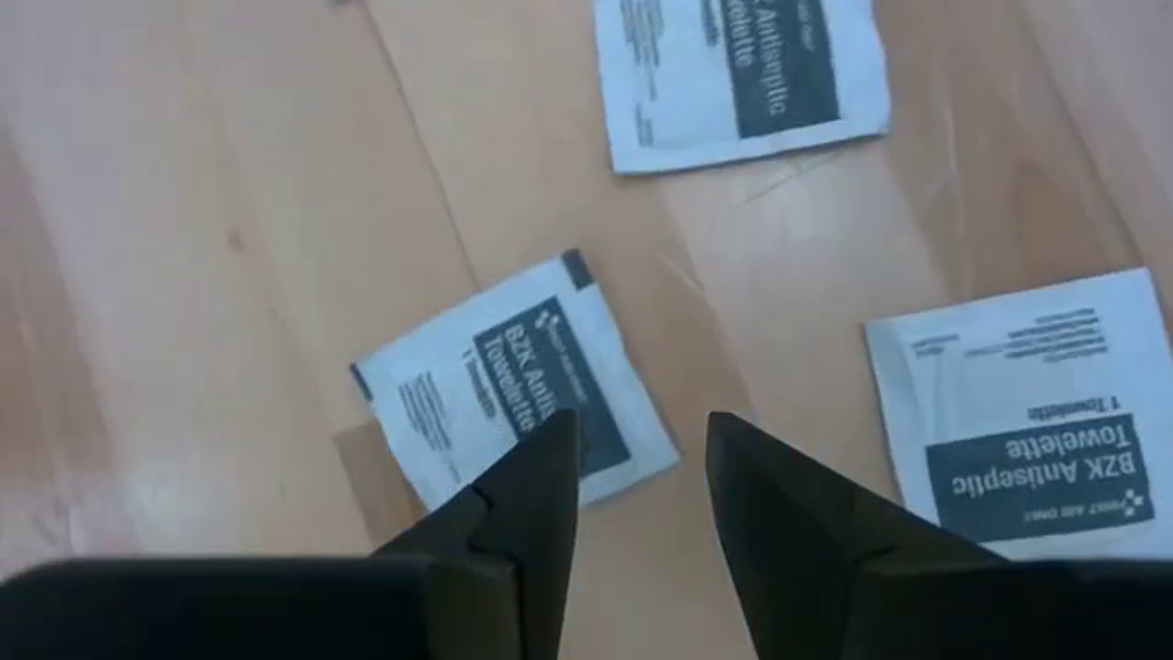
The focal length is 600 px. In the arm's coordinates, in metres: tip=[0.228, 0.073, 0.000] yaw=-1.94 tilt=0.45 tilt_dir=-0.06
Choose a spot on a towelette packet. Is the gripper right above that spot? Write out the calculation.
Towelette packet: pixel (519, 393)
Spot straight below the gripper: (651, 427)
Error right in the picture ≈ -0.027 m
Error up in the picture ≈ 0.007 m
Picture right, in the arm's axes = (cos(yaw), sin(yaw)) = (cos(-1.94), sin(-1.94)) = (-0.361, -0.933)
Picture up, in the arm's axes = (-sin(yaw), cos(yaw)) = (0.933, -0.361)
Move = error right · picture right + error up · picture up = -0.027 · (-0.361, -0.933) + 0.007 · (0.933, -0.361) = (0.016, 0.023) m
Goal = tip + move = (0.228, 0.073) + (0.016, 0.023) = (0.244, 0.096) m
Distance to move = √(0.016² + 0.023²) = 0.028 m
Lined up (within 0.02 m)? 0.028 ≥ 0.02, so no
